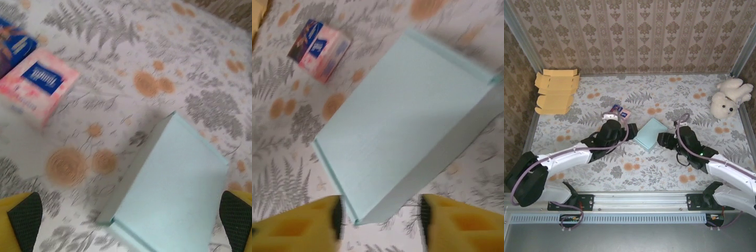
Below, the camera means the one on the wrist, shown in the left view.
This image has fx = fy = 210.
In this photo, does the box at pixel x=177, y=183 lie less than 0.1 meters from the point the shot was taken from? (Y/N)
N
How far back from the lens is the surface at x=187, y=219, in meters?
The camera is 0.202 meters from the surface at x=187, y=219.
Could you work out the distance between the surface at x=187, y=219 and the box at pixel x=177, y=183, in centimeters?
About 3.5 centimeters.
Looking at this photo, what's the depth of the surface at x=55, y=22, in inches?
Roughly 10.9 inches from the viewpoint.
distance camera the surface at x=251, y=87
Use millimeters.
Roughly 481 millimeters.
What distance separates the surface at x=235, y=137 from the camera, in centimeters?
It's about 37.0 centimeters away.
